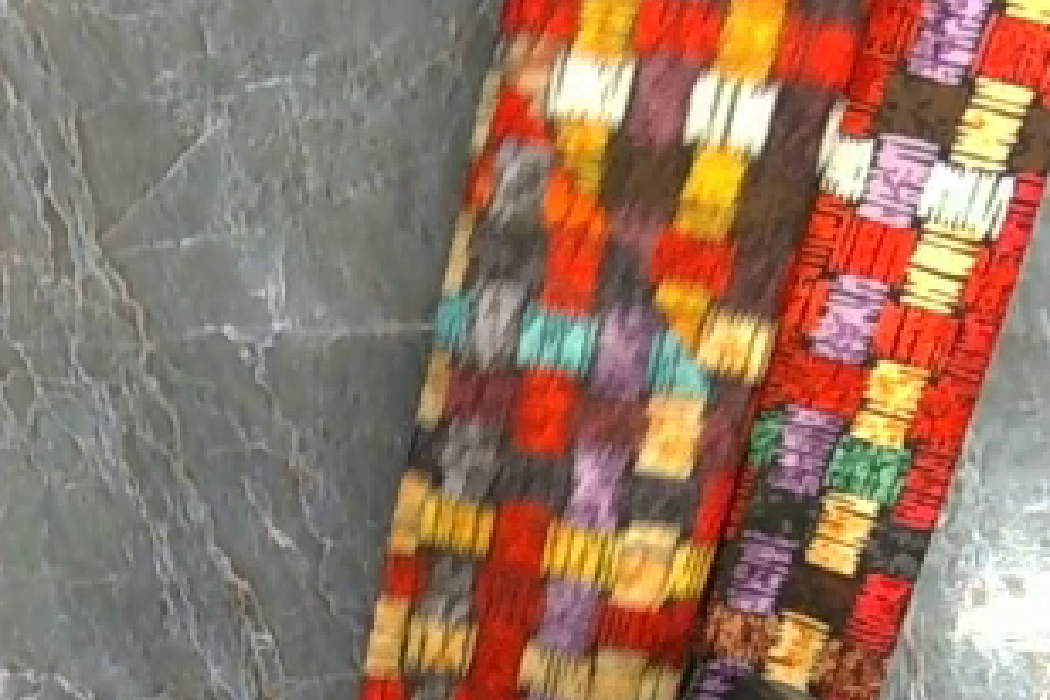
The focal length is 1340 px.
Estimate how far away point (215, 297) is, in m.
0.155
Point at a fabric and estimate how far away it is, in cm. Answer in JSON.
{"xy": [742, 130], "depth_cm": 13.0}
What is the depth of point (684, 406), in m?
0.136
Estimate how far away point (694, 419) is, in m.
0.137
